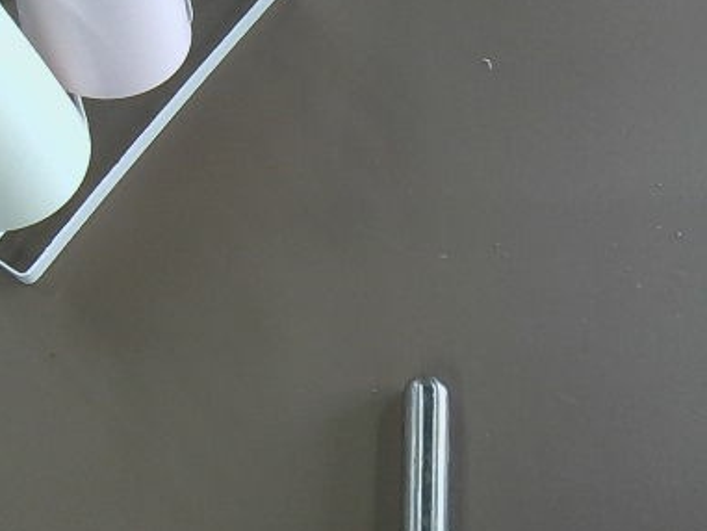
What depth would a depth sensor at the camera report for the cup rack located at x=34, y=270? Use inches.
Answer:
17.5
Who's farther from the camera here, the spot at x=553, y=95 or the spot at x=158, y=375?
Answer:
spot at x=553, y=95
